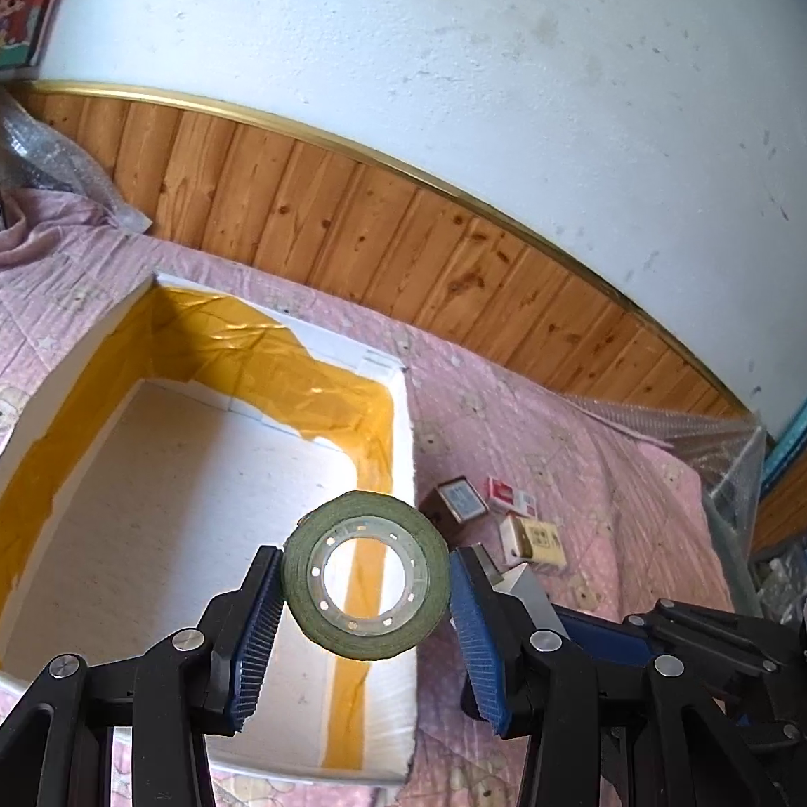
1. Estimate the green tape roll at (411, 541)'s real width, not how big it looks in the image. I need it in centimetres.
4.8 cm
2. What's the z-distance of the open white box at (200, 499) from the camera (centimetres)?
32.7 cm
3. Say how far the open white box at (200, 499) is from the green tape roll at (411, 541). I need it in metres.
0.251 m
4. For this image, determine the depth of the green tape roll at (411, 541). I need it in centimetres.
12.0 cm
